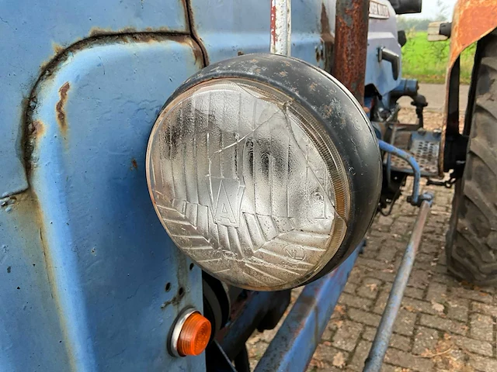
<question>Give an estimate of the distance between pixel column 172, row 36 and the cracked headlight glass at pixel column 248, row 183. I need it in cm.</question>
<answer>Around 14.1 cm</answer>
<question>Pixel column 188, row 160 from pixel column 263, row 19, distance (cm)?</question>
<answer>Around 18.8 cm</answer>
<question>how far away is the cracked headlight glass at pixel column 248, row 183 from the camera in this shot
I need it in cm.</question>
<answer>Around 50.1 cm</answer>
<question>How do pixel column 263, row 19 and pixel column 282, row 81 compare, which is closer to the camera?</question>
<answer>Pixel column 282, row 81</answer>
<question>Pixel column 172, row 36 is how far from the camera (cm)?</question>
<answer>Around 54.9 cm</answer>
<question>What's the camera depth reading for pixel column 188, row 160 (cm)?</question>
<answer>Around 50.9 cm</answer>
